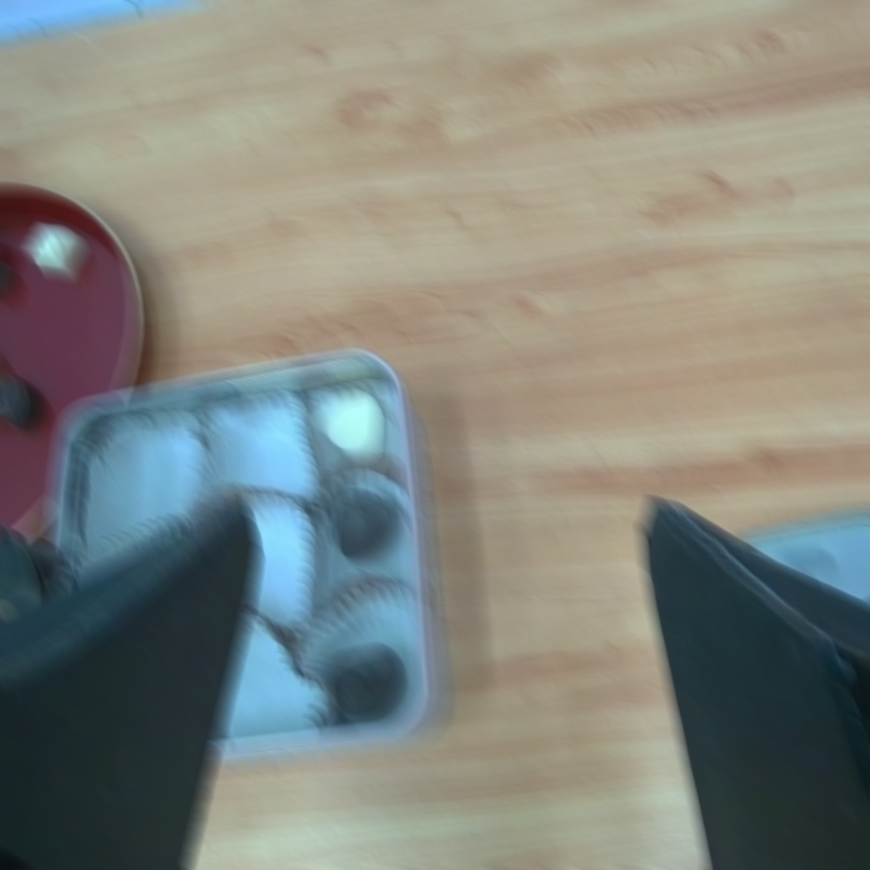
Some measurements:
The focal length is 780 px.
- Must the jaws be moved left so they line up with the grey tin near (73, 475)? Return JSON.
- {"result": true}
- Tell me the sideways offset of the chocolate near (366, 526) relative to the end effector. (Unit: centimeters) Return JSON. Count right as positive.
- {"right_cm": -4.1}
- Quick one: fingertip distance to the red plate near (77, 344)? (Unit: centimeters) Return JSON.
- {"result_cm": 43.1}
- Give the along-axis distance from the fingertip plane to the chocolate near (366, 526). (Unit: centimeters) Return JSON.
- {"result_cm": 13.0}
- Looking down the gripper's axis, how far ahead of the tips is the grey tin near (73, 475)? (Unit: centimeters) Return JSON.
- {"result_cm": 16.0}
